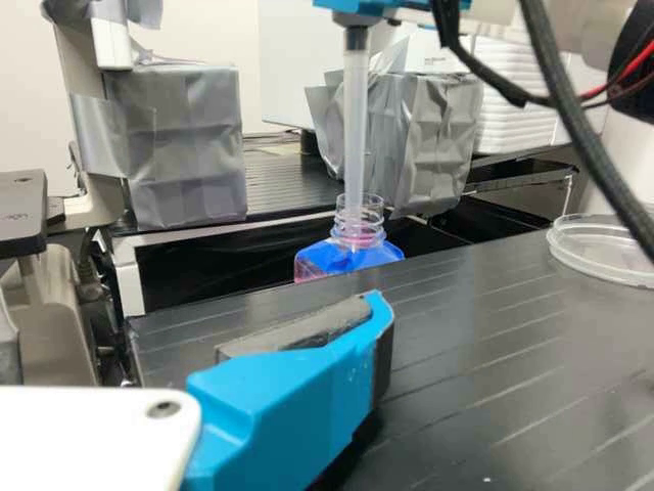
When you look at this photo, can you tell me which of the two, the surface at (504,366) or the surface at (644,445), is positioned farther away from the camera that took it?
The surface at (504,366).

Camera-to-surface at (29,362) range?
Around 315 millimeters.

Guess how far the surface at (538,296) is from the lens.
Around 257 millimeters.

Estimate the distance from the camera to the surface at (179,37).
Around 975 millimeters.

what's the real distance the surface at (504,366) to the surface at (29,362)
Around 311 millimeters.

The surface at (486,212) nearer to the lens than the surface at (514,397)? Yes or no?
No.

